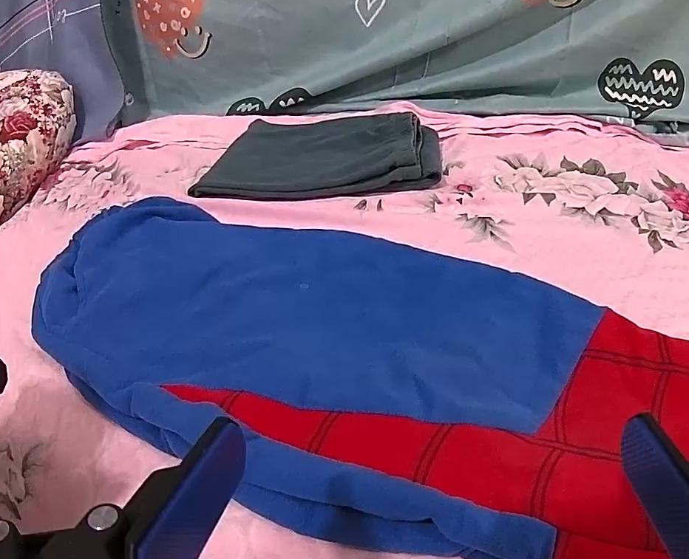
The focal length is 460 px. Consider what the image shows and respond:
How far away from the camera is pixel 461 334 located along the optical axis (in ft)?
0.766

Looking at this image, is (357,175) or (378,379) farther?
(357,175)

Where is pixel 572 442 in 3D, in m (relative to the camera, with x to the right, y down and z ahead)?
(0.096, 0.072, 0.170)

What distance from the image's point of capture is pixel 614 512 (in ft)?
0.433

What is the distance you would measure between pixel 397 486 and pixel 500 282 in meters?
0.142

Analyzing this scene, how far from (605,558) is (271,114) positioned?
2.202ft

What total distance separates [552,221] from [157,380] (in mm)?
329

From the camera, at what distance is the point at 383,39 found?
0.588 m

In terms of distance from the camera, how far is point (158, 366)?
0.767 ft

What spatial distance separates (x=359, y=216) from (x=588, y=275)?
0.196 m

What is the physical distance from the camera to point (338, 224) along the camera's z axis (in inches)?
15.36

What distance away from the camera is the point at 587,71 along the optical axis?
551mm

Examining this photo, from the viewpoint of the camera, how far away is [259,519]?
17.4cm

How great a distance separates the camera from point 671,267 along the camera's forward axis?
29.4 cm

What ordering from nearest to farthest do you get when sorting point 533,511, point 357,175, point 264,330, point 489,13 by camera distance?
point 533,511 → point 264,330 → point 357,175 → point 489,13

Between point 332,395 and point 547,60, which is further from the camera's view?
point 547,60

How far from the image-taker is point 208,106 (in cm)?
71.2

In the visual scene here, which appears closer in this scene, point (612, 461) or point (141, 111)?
point (612, 461)

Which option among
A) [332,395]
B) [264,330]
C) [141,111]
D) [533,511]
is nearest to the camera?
[533,511]

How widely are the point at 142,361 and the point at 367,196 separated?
26.4cm

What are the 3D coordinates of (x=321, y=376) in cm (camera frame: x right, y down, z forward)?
(-1.2, 4.7, 22.2)

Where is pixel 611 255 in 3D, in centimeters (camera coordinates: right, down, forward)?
(20.9, -2.1, 31.5)

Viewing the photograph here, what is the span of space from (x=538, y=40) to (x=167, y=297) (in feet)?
1.906
